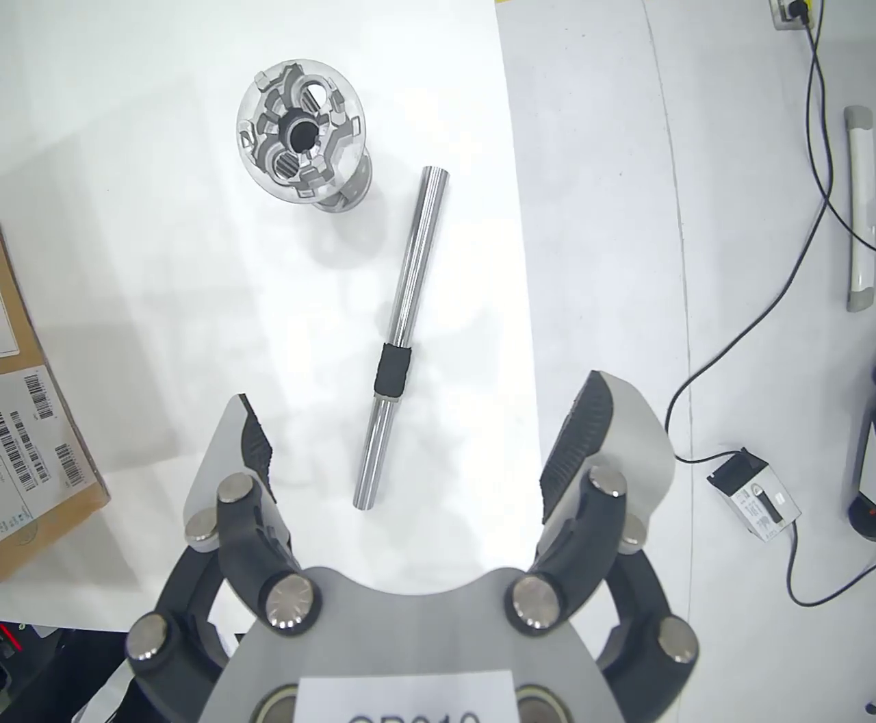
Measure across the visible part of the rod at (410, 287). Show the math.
True size: about 23.6 cm
Opposite edges: (361, 509), (438, 168)
Size in the image = sqrt((438 - 361)^2 + (509 - 168)^2) = 350 px
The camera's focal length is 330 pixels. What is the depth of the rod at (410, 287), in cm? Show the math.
Depth = focal length * true size / size in the image = 330 * 23.6 / 350 = 22.3 cm
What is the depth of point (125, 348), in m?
0.222
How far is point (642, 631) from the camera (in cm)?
6.2
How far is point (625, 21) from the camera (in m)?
0.648
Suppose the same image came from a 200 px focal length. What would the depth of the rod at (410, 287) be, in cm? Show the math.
Depth = focal length * true size / size in the image = 200 * 23.6 / 350 = 13.5 cm
